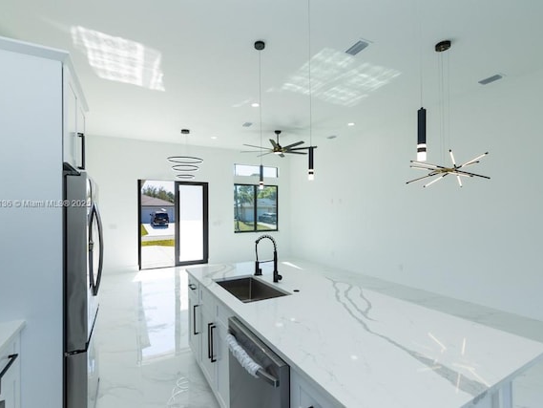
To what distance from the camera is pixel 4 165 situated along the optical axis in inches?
60.0

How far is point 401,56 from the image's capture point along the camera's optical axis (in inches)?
126

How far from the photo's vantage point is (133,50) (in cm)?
300

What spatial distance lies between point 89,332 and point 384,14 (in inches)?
135

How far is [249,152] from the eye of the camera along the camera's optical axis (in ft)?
24.3

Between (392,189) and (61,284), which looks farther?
(392,189)

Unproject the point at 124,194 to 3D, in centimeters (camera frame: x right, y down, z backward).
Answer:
(-347, -23, -666)

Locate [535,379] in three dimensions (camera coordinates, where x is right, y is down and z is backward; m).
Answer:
(2.36, 1.56, -2.50)

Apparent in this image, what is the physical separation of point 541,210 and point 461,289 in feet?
5.21

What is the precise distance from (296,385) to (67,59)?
214 centimetres

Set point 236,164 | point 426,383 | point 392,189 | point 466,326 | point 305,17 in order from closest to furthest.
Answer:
point 426,383, point 466,326, point 305,17, point 392,189, point 236,164

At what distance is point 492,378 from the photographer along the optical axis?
3.28 ft

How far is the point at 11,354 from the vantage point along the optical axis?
4.69ft

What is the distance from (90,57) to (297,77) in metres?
2.41

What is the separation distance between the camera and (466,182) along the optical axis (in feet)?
14.5

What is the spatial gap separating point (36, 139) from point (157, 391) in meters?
2.15

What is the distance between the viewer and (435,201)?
483 cm

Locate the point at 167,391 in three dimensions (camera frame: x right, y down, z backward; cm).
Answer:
(-88, 159, -239)

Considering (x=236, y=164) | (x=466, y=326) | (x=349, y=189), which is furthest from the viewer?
(x=236, y=164)

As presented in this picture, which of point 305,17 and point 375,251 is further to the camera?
point 375,251

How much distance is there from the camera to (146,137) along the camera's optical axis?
21.5 ft

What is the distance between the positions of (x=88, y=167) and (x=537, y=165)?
8.08 meters

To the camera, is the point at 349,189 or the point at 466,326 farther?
the point at 349,189
